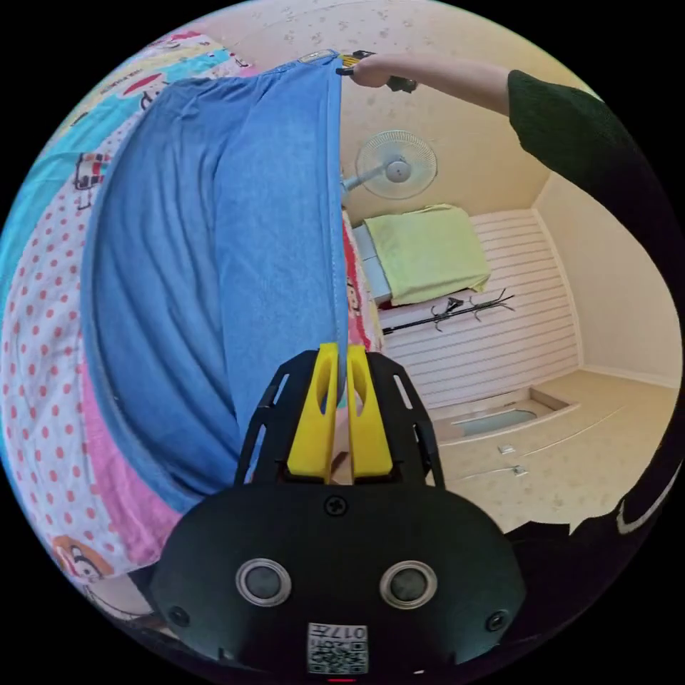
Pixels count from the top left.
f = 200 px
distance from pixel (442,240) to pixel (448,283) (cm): 41
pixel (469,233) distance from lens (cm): 154
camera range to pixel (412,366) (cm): 201
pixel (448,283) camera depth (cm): 163
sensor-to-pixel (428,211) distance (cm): 158
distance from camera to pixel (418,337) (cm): 196
